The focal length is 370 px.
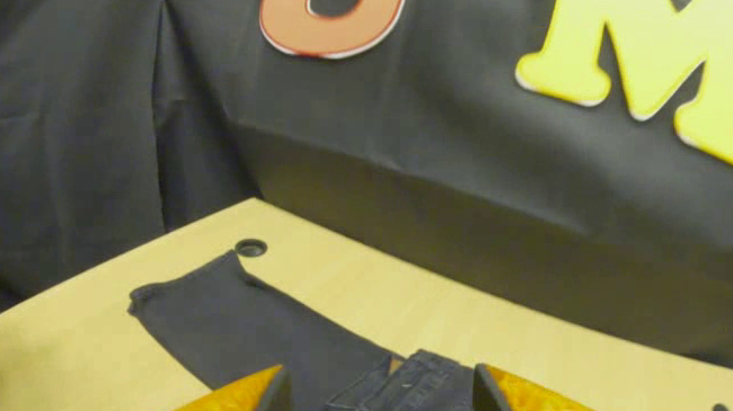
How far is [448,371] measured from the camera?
336mm

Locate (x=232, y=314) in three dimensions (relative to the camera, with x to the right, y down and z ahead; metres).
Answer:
(-0.170, 0.153, 0.410)

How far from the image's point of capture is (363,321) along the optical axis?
45.3cm

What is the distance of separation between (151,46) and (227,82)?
0.227m

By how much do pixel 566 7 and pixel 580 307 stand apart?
48.0 cm

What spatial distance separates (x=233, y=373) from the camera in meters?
0.327

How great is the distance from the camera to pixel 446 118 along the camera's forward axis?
45.5 centimetres

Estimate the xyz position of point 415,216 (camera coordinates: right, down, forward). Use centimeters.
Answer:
(7.3, 1.9, 53.5)

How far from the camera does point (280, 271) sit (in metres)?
0.529

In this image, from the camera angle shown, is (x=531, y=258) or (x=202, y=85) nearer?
(x=531, y=258)

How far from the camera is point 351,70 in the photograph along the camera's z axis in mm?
502

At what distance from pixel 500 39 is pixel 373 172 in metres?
0.282

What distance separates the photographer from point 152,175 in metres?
0.704

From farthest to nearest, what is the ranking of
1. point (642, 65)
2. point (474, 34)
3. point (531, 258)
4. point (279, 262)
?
point (279, 262)
point (531, 258)
point (474, 34)
point (642, 65)

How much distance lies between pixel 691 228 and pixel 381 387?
1.438ft

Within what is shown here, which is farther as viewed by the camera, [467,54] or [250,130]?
[250,130]

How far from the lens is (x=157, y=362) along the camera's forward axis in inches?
12.58

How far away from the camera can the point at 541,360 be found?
40.3cm

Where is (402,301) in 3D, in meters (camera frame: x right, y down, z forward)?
(0.051, 0.158, 0.505)

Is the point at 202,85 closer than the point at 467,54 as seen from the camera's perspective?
No

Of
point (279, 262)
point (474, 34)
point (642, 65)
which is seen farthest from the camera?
point (279, 262)

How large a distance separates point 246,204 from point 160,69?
1.247 ft

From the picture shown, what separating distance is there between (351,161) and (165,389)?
435mm
